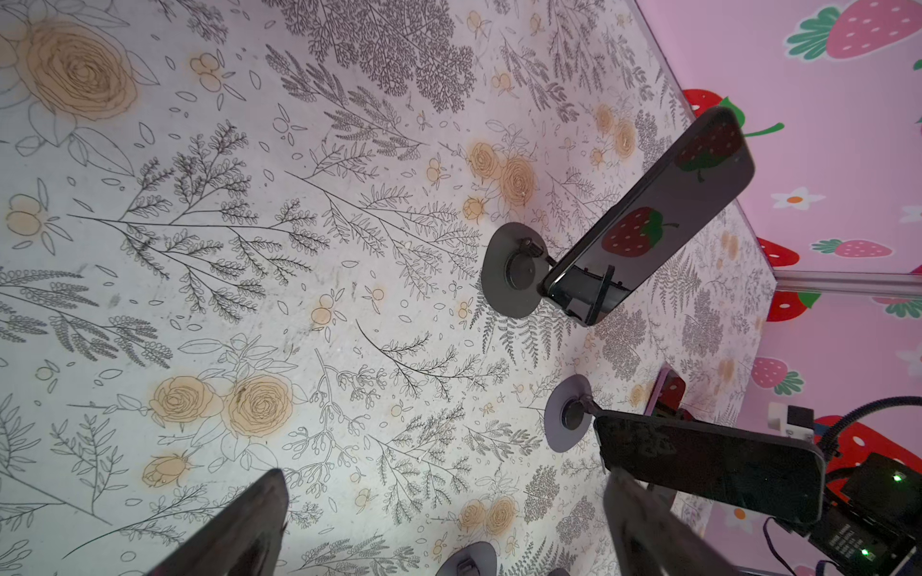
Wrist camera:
The side-to-side move that centers the gripper on the round-based stand seen at <568, 421> is 13.0 centimeters to the right.
Measured left/right from the fingertips, the dark phone seen at <706, 169> sits 16.2 centimeters to the right.
Going by the hand-eye camera, the hand must shift toward the dark phone seen at <706, 169> up.
For the fingertips to be even with the dark phone seen at <706, 169>, the arm must advance 15.4 centimeters.
